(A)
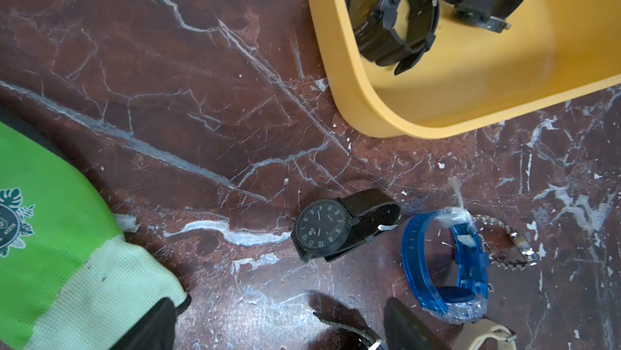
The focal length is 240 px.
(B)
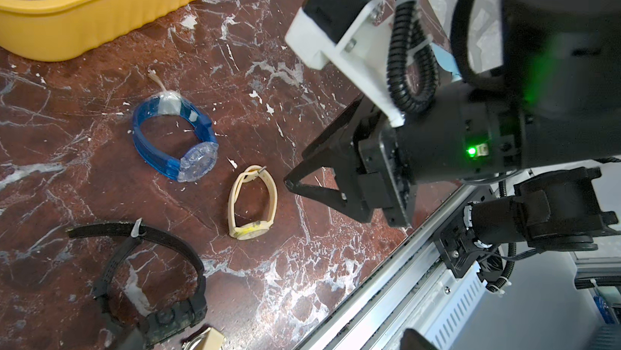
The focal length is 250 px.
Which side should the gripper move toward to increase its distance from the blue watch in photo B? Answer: right
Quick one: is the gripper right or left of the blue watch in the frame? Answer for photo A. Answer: left
